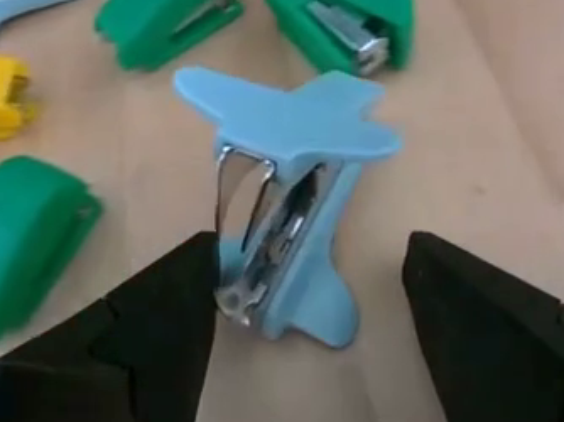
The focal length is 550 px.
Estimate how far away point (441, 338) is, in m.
0.090
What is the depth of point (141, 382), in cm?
6.1
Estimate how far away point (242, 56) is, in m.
0.148
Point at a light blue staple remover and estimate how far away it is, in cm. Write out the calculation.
Position in the image: (296, 135)
Edges: (281, 335), (287, 92)
Apparent size = √((287 − 281)² + (335 − 92)²) = 243 px
Actual size ≈ 4.8 cm
Depth = focal length × actual size ÷ apparent size = 550 × 4.8 ÷ 243 = 10.9 cm
